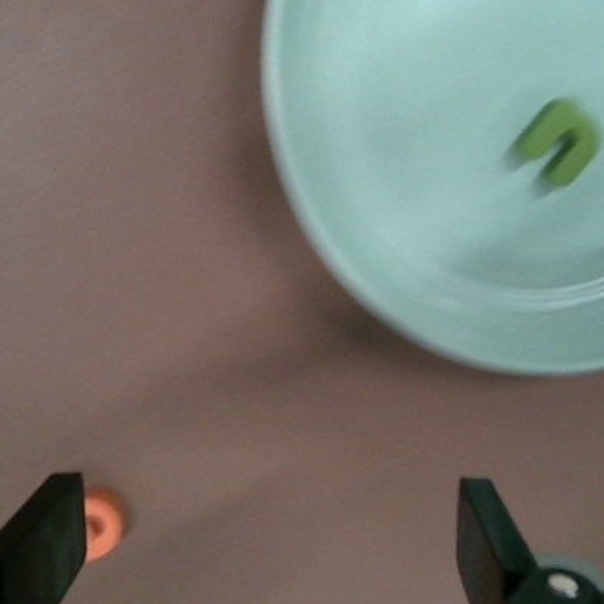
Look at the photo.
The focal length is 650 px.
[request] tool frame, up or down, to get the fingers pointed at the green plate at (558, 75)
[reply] up
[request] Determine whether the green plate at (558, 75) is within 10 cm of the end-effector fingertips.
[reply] no
